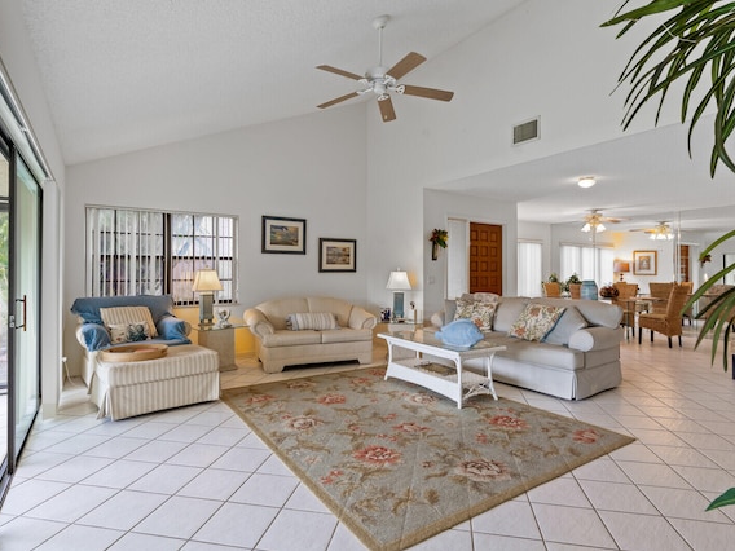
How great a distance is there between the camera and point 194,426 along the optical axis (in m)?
3.29

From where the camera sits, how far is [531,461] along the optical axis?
2.69m

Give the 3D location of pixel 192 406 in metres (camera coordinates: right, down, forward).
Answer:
(-1.54, 1.16, 3.72)

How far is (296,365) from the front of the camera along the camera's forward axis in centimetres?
529

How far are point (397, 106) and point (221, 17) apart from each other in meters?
4.33

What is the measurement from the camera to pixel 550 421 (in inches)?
133

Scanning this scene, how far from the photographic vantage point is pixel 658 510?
217cm

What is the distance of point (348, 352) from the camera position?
5.40 metres

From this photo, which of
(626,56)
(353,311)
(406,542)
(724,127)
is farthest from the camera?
(353,311)

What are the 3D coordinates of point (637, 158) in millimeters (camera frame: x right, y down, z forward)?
(2903, -1260, 4591)

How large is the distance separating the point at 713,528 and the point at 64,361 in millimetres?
5075

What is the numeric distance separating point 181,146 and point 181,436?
12.7 ft

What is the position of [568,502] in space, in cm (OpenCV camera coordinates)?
(106, 119, 224)

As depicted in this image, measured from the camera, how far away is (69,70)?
2.69 meters

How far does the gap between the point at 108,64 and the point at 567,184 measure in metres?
5.46

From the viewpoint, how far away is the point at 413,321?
6.00 meters

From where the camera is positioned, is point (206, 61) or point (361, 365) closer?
point (206, 61)

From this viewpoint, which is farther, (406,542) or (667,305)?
(667,305)

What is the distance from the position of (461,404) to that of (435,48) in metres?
4.50

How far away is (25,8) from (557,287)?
27.1ft

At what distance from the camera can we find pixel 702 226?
9.45 m

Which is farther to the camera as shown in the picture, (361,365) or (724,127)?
(361,365)

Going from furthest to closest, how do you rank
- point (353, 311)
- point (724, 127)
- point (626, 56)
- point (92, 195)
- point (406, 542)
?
1. point (353, 311)
2. point (92, 195)
3. point (626, 56)
4. point (406, 542)
5. point (724, 127)
